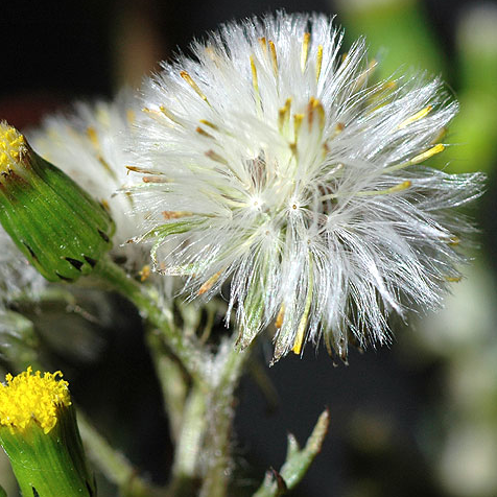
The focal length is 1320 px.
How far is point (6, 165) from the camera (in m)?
0.07
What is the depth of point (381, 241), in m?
0.07
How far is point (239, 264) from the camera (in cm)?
6.6
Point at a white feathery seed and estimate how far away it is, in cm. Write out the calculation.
Pixel: (300, 182)
Edge pixels: (165, 66), (434, 307)
Apparent span = √((434 - 165)² + (307 - 66)²) = 361 px
Physical span ≈ 1.8 cm
Distance from the camera = focal length · physical span / apparent span = 1320 · 1.8 / 361 = 6.6 cm
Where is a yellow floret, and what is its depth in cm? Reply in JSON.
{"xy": [26, 401], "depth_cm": 6.2}
